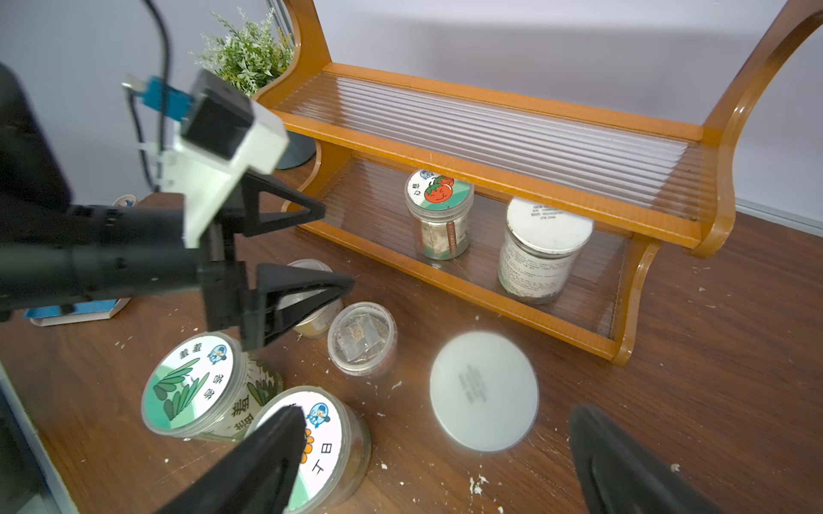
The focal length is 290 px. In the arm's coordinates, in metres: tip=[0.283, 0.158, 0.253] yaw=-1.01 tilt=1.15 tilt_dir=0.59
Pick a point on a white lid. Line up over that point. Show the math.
White lid: pixel (484, 393)
Going straight down, the gripper lands at: (443, 480)
Gap right in the picture ≈ 0.036 m
Gap up in the picture ≈ 0.047 m
Picture right, in the arm's axes = (cos(yaw), sin(yaw)) = (cos(-1.01), sin(-1.01)) = (0.532, -0.847)
Picture up, in the arm's axes = (-sin(yaw), cos(yaw)) = (0.847, 0.532)
Move = gap right × picture right + gap up × picture up = 0.036 × (0.532, -0.847) + 0.047 × (0.847, 0.532) = (0.059, -0.005) m
Target = tip + move = (0.283, 0.158) + (0.059, -0.005) = (0.342, 0.153) m
Length of the move = √(0.059² + (-0.005)²) = 0.059 m
Already lined up (within 0.02 m)? 0.059 ≥ 0.02, so no
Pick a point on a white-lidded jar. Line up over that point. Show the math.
White-lidded jar: pixel (547, 236)
Going straight down, the gripper lands at: (443, 480)
Gap right in the picture ≈ 0.110 m
Gap up in the picture ≈ 0.175 m
Picture right, in the arm's axes = (cos(yaw), sin(yaw)) = (cos(-1.01), sin(-1.01)) = (0.532, -0.847)
Picture up, in the arm's axes = (-sin(yaw), cos(yaw)) = (0.847, 0.532)
Move = gap right × picture right + gap up × picture up = 0.110 × (0.532, -0.847) + 0.175 × (0.847, 0.532) = (0.207, 0.000) m
Target = tip + move = (0.283, 0.158) + (0.207, 0.000) = (0.490, 0.158) m
Length of the move = √(0.207² + 0.000²) = 0.207 m
Already lined up (within 0.02 m)? 0.207 ≥ 0.02, so no
